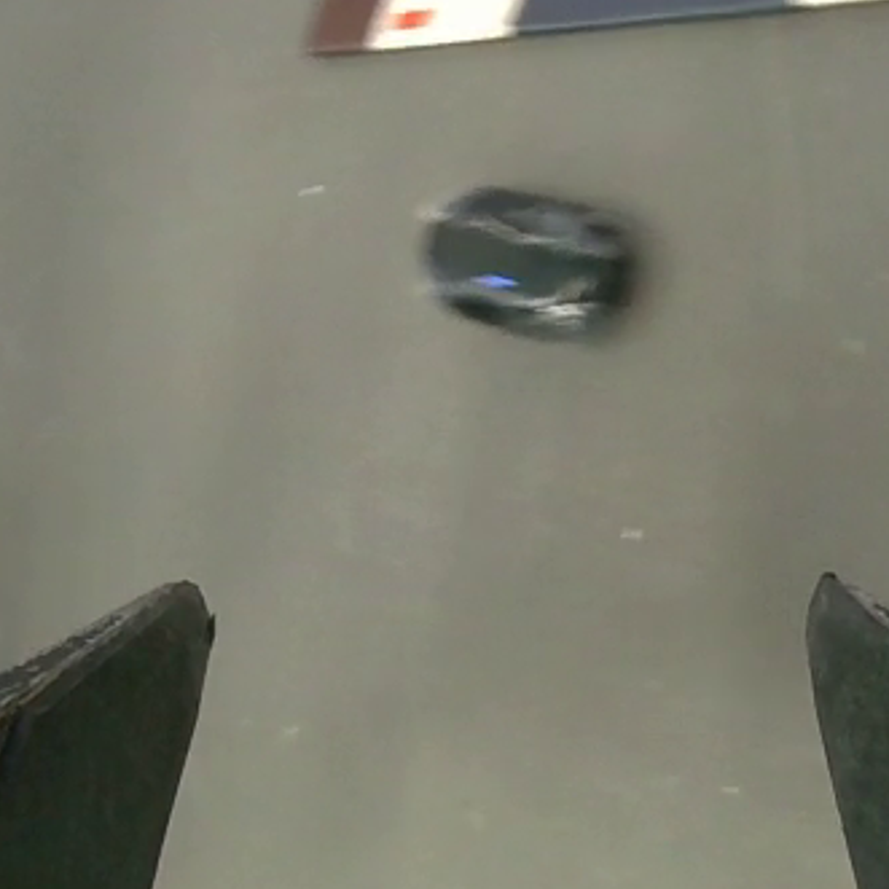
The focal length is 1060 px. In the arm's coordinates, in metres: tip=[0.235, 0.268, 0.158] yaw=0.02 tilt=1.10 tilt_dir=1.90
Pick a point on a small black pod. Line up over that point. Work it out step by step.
Small black pod: pixel (525, 264)
Where the gripper would land: (798, 607)
Gap right in the image ~ -0.064 m
Gap up in the image ~ 0.093 m
Image right, in the arm's axes = (cos(yaw), sin(yaw)) = (cos(0.02), sin(0.02)) = (1.000, 0.020)
Image up, in the arm's axes = (-sin(yaw), cos(yaw)) = (-0.020, 1.000)
Move = gap right * image right + gap up * image up = -0.064 * (1.000, 0.020) + 0.093 * (-0.020, 1.000) = (-0.066, 0.092) m
Target = tip + move = (0.235, 0.268) + (-0.066, 0.092) = (0.169, 0.360) m
Distance to move = sqrt((-0.066)**2 + 0.092**2) = 0.113 m
Lined up before moving (within 0.02 m)? 0.113 >= 0.02, so no
